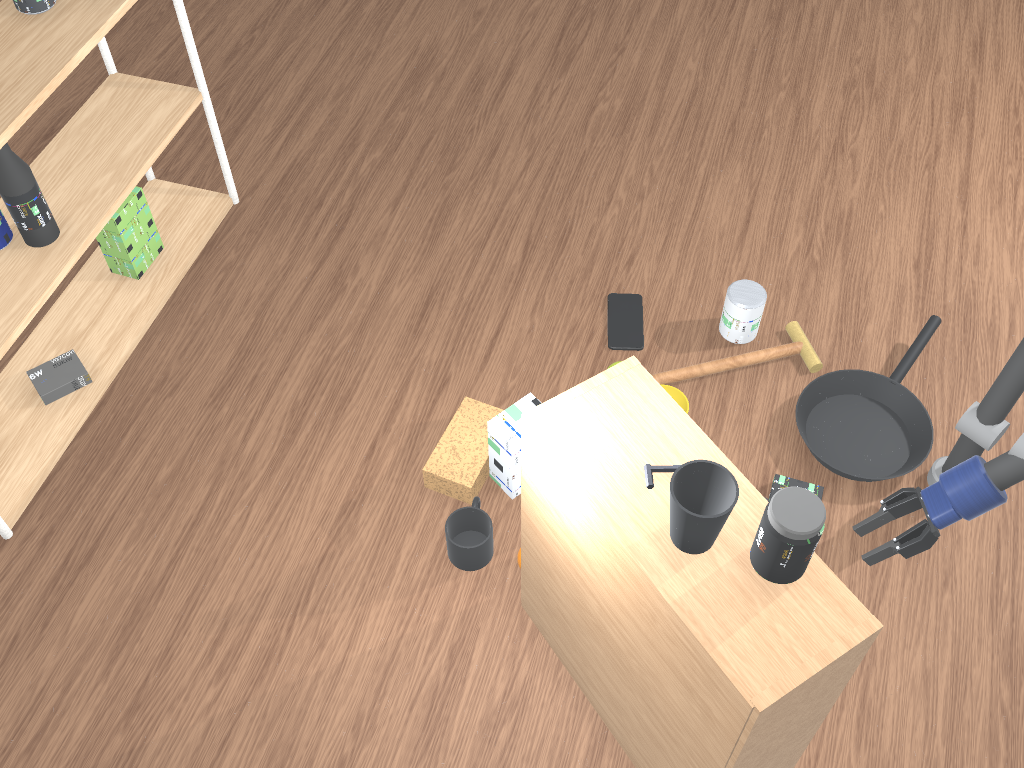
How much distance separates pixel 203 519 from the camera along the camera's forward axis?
1804 mm

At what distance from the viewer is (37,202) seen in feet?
5.700

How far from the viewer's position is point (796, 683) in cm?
108.8

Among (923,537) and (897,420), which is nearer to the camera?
(923,537)

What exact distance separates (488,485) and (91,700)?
0.714 m

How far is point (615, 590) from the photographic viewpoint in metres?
1.275

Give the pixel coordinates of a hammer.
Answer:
(749, 359)

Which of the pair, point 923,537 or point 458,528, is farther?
point 458,528

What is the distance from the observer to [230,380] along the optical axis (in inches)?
78.29

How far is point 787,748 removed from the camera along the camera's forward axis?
1339mm

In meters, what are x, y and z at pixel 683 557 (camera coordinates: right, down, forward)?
(0.192, 0.194, 1.178)

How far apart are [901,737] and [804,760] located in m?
0.154

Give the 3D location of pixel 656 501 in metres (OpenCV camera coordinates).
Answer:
(0.168, 0.136, 1.223)

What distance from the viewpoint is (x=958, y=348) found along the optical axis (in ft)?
6.644

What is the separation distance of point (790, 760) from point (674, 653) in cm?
36.5

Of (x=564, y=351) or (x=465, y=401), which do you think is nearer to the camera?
(x=465, y=401)

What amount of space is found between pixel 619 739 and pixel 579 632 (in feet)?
0.643

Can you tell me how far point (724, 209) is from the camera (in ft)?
7.433

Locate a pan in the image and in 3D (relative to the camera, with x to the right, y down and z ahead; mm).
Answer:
(867,419), at (648, 65, 1919)
